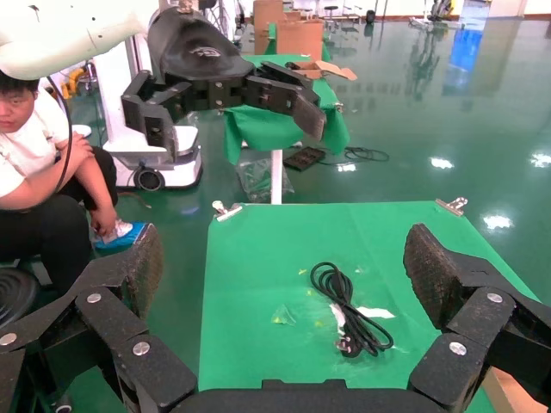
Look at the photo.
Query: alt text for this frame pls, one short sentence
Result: A robot gripper reaches over a bundled black cable on a green-covered table.
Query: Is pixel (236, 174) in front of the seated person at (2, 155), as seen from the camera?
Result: nope
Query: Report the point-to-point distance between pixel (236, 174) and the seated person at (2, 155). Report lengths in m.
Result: about 1.68 metres
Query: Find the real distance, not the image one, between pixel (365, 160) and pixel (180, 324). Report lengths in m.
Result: about 1.67 metres
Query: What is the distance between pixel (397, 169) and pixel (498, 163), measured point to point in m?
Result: about 0.68 metres
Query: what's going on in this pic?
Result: An open black gripper is over a green-covered table with a bundled black cable on it, while a person sits to the left and another robot arm, a second green-covered surface and cardboard boxes are visible in a workshop behind.
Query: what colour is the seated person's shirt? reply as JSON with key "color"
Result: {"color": "white"}
